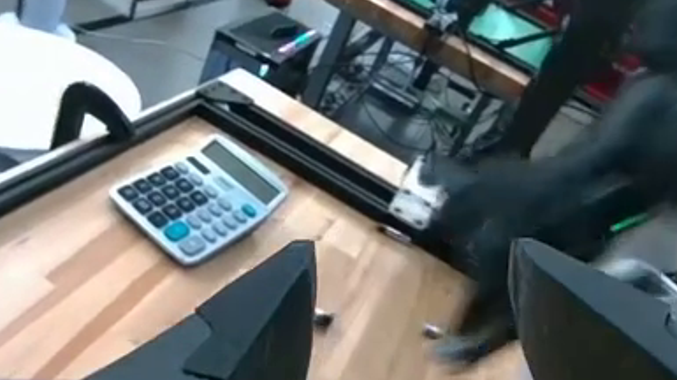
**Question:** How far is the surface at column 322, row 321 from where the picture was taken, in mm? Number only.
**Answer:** 557

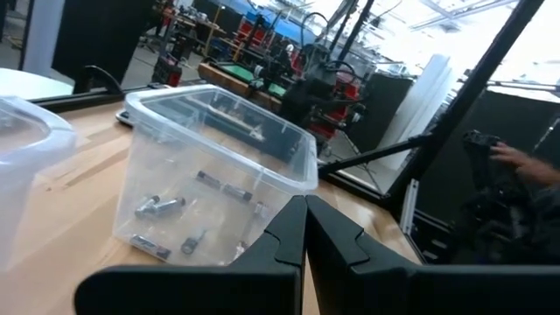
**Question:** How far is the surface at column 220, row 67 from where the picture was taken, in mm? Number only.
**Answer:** 1850

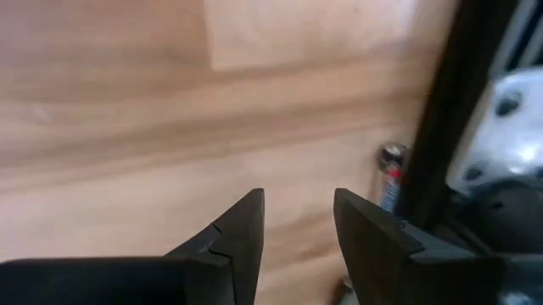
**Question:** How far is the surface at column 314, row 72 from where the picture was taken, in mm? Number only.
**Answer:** 95

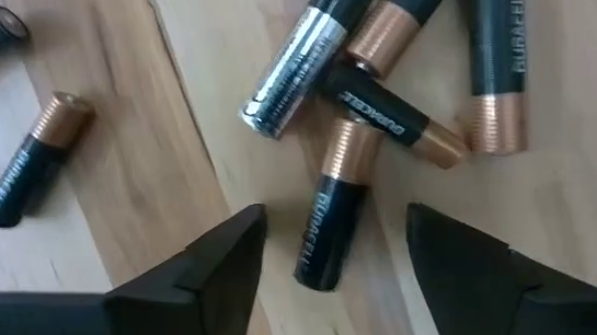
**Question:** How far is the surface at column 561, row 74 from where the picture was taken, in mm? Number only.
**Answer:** 101

